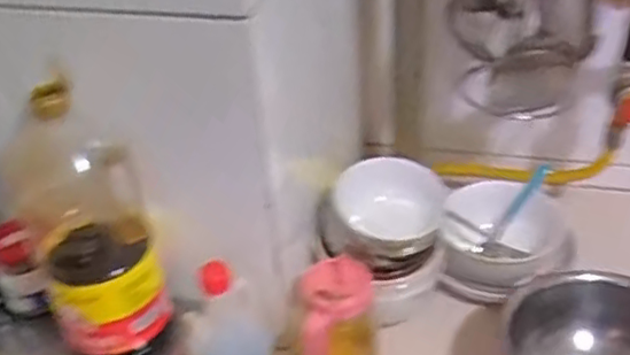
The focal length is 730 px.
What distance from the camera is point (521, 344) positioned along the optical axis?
31.41 inches

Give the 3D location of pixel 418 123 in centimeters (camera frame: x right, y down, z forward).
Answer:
(14.6, -7.6, 103.5)

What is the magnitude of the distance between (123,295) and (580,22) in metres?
0.562

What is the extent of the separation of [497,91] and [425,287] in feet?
0.812

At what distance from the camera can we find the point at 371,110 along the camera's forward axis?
41.90 inches

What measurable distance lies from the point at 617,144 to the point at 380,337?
389 mm

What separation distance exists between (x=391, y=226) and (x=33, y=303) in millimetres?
408

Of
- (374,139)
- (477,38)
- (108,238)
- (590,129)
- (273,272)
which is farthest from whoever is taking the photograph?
(374,139)

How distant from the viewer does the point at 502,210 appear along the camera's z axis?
0.904 m

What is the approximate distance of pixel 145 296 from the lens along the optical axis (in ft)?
2.258

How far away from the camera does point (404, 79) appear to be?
3.255ft

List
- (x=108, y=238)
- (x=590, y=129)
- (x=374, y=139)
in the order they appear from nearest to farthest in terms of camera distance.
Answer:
(x=108, y=238) → (x=590, y=129) → (x=374, y=139)

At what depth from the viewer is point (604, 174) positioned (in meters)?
0.987

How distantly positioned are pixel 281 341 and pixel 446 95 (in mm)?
410

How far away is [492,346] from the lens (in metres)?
0.794

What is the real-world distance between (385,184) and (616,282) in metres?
0.273

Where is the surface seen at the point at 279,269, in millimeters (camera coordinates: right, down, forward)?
(-36, 94, 745)

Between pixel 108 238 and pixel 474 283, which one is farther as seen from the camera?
pixel 474 283

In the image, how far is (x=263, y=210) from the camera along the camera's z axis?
697mm

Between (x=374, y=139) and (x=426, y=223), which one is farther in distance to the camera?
(x=374, y=139)

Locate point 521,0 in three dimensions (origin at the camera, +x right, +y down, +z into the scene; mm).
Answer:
(231, -198, 819)

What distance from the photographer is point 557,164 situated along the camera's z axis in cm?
105.1
